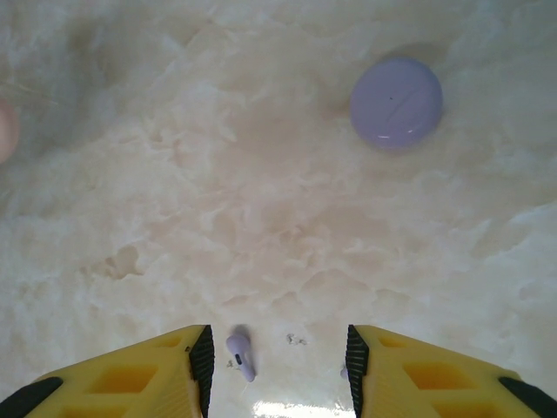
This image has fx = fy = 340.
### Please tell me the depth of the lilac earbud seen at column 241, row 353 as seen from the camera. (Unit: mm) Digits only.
231

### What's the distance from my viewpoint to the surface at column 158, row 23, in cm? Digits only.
27.9

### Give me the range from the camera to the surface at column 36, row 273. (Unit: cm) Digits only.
34.2

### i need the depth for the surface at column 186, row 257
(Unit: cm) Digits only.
26.3

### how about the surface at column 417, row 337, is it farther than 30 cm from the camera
no

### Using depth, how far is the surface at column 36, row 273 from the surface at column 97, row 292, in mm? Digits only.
90

